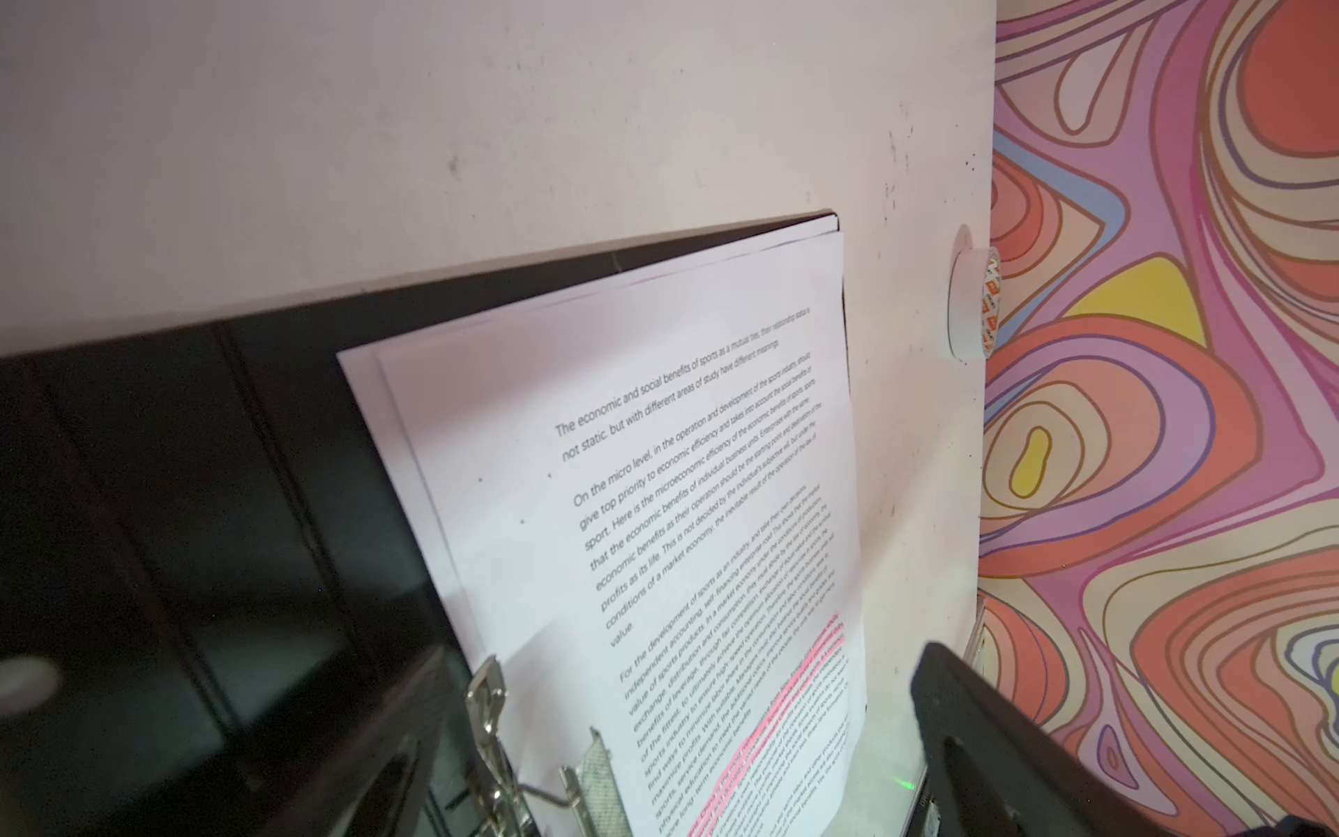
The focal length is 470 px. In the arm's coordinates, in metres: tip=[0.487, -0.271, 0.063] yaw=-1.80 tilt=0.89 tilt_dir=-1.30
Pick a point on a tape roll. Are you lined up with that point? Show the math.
Tape roll: at (973, 283)
Spot straight below the gripper: (545, 608)
Offset right in the picture ≈ 0.403 m
Offset up in the picture ≈ 0.126 m
Picture right, in the arm's axes = (cos(yaw), sin(yaw)) = (cos(-1.80), sin(-1.80)) = (-0.227, -0.974)
Picture up, in the arm's axes = (-sin(yaw), cos(yaw)) = (0.974, -0.227)
Move = offset right × picture right + offset up × picture up = 0.403 × (-0.227, -0.974) + 0.126 × (0.974, -0.227) = (0.031, -0.421) m
Goal = tip + move = (0.487, -0.271) + (0.031, -0.421) = (0.518, -0.692) m
Distance to move = √(0.031² + (-0.421)²) = 0.422 m
Lined up (within 0.02 m)? 0.422 ≥ 0.02, so no
